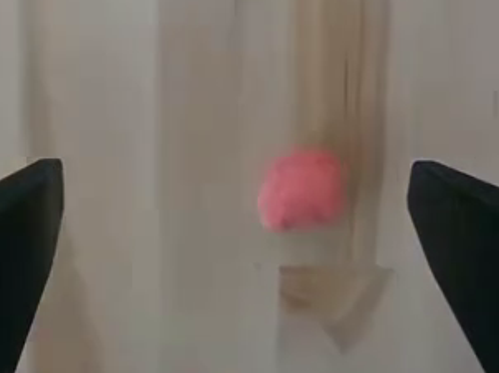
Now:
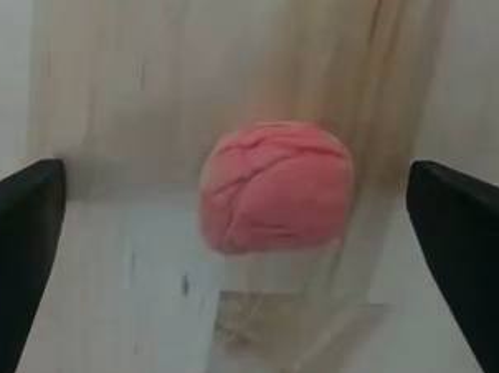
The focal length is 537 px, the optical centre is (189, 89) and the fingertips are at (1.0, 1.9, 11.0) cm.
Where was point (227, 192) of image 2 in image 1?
[273, 196]
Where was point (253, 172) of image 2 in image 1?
[288, 180]
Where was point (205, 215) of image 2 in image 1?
[263, 215]
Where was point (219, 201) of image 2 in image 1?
[270, 200]
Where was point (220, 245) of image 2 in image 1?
[274, 233]
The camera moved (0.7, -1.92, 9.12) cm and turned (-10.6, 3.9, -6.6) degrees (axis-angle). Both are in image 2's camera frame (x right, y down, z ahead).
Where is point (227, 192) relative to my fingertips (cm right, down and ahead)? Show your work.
In image 1: (273, 196)
Lens distortion: small
With the camera's turn undone = (273, 196) rotated by (10.6, -3.9, 6.6) degrees = (228, 102)
Shift in y = 102 - 192 = -90 px
Pixels from centre = 102 - 89 = 13 px
Depth = (focal length × move down - pixels from centre × move ahead) / shift = (537 × (-1.92) - 13 × 9.12) / (-90) = (-1031.04 - 118.56) / (-90) = -1149.6 / (-90) = 12.8 cm
Right of the camera = (x - centre x) × depth / focal length = (227 - 189) × 12.8 / 537 = 0.9 cm
Down from the camera = (y - centre y) × depth / focal length = (192 - 89) × 12.8 / 537 = 2.5 cm
From the fingertips = (right, down, depth) - fingertips = (0.9, 2.5, 12.8) - (1.0, 1.9, 11.0) = (-0.1, 0.6, 1.8) cm
Between the fingers? no
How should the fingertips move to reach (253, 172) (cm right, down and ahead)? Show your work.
In image 1: (288, 180)
Lens distortion: small
With the camera's turn undone = (288, 180) rotated by (10.6, -3.9, 6.6) degrees = (244, 88)
Shift in y = 88 - 172 = -84 px
Pixels from centre = 88 - 89 = -1 px
Depth = (focal length × move down - pixels from centre × move ahead) / shift = (537 × (-1.92) - (-1) × 9.12) / (-84) = (-1031.04 - (-9.12)) / (-84) = -1021.92 / (-84) = 12.2 cm
Right of the camera = (x - centre x) × depth / focal length = (253 - 189) × 12.2 / 537 = 1.5 cm
Down from the camera = (y - centre y) × depth / focal length = (172 - 89) × 12.2 / 537 = 1.9 cm
From the fingertips = (right, down, depth) - fingertips = (1.5, 1.9, 12.2) - (1.0, 1.9, 11.0) = (0.5, 0.0, 1.2) cm
Between the fingers? maybe
